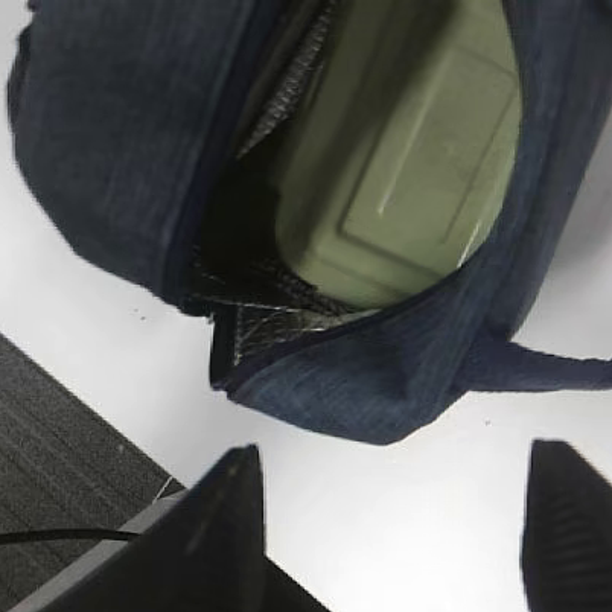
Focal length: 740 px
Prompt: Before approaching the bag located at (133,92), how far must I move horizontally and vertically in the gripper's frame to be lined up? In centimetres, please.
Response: Left: 6.5 centimetres / up: 5.1 centimetres.

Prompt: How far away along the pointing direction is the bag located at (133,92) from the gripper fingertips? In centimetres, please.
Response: 10.6 centimetres.

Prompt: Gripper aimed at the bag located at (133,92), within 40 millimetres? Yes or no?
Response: No.

